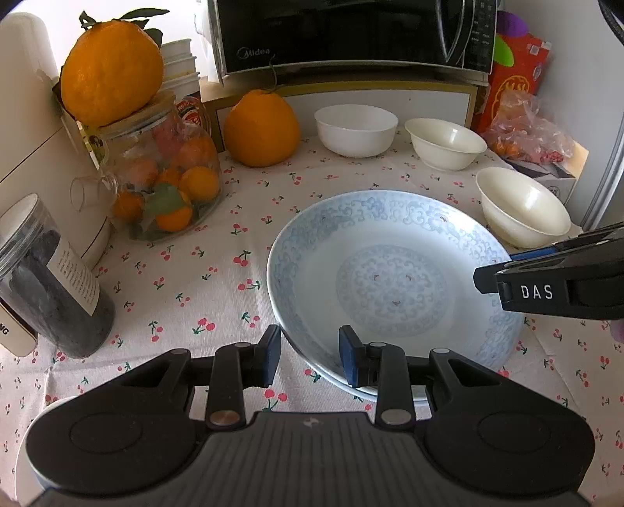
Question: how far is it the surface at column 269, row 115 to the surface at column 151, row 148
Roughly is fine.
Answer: 14 cm

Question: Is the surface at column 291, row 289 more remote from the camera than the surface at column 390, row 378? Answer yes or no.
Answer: Yes

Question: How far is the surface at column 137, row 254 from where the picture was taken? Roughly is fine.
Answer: 25 cm

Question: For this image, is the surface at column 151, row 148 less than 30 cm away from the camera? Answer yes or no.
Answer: Yes

